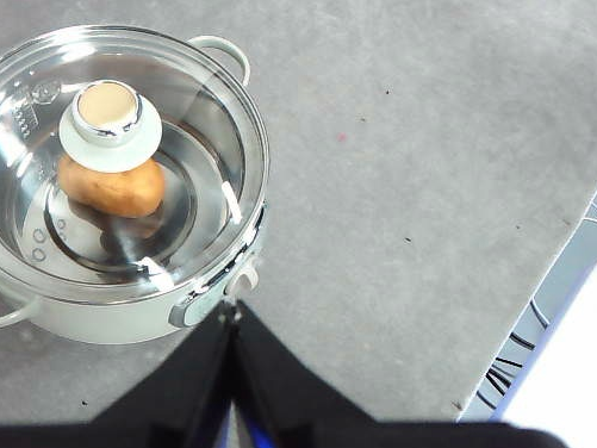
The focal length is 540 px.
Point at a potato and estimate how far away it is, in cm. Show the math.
Position in the image: (130, 193)
Edges: (60, 183), (163, 189)
Apparent size = sqrt((163 - 60)**2 + (189 - 183)**2) = 103 px
Actual size ~ 8.7 cm
Depth = focal length * actual size / apparent size = 540 * 8.7 / 103 = 45.6 cm
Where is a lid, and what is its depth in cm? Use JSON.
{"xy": [98, 100], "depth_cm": 36.1}
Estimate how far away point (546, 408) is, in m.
0.498
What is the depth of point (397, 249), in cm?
55.1
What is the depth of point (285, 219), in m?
0.551
